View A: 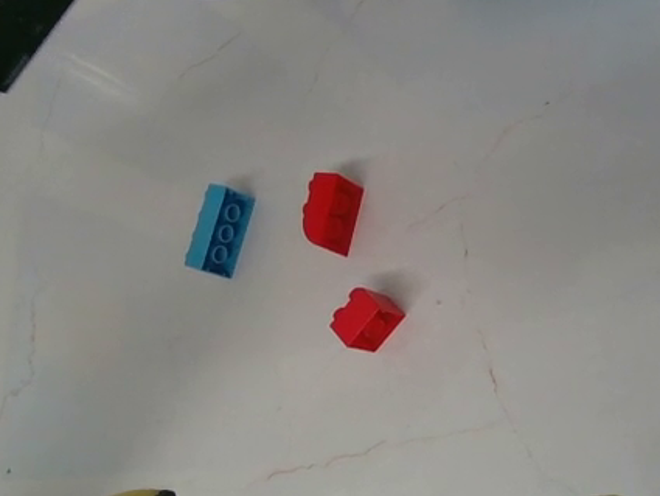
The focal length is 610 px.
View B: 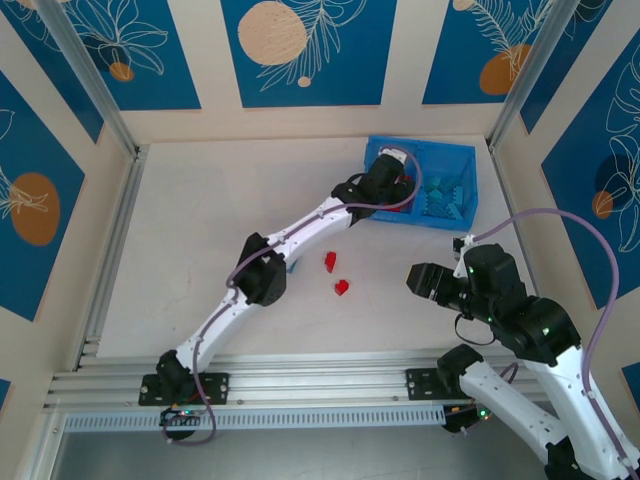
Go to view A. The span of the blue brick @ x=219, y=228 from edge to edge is 3.6 centimeters.
